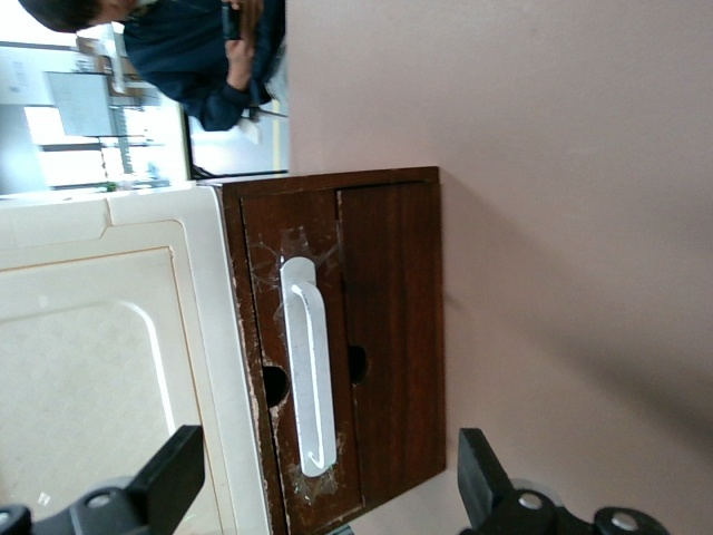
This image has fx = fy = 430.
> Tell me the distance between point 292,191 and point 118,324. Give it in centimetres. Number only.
16.2
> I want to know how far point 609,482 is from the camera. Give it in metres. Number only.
0.325
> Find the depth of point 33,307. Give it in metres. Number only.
0.283
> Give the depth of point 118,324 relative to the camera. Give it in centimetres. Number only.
31.1
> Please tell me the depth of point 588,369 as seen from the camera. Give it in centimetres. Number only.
32.2
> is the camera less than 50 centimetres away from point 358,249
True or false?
true
